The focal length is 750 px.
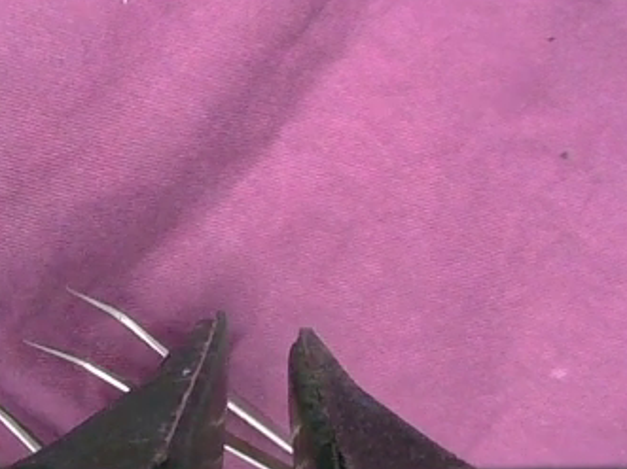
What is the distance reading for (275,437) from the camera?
175mm

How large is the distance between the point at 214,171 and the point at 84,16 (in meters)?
0.040

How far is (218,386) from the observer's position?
135 millimetres

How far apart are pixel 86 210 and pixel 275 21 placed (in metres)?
0.054

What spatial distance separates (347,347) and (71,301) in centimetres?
6.5

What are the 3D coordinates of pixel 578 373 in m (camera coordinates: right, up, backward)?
(0.070, -0.037, -0.199)

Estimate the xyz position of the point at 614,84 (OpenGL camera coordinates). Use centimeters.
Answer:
(7.2, 3.6, -18.2)

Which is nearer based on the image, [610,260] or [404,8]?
[404,8]

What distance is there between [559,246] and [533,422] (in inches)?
1.89

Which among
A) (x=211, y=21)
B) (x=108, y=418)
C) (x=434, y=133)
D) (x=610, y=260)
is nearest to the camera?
(x=108, y=418)

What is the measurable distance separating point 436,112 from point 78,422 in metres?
0.105

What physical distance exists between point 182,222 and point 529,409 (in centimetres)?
10.6

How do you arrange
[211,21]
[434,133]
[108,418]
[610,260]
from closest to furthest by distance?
[108,418]
[211,21]
[434,133]
[610,260]

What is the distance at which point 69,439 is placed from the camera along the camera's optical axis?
0.283 feet

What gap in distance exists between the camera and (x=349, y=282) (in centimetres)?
17.3

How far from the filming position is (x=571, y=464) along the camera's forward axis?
0.206 meters

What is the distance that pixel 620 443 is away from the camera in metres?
0.210

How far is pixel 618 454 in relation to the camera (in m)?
0.211

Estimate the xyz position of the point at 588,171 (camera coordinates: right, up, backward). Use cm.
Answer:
(6.7, 1.5, -18.6)

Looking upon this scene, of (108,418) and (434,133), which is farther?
(434,133)

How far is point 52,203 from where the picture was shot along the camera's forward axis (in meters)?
0.145

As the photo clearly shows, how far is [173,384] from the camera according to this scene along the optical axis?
0.349ft

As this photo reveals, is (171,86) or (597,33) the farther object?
(597,33)
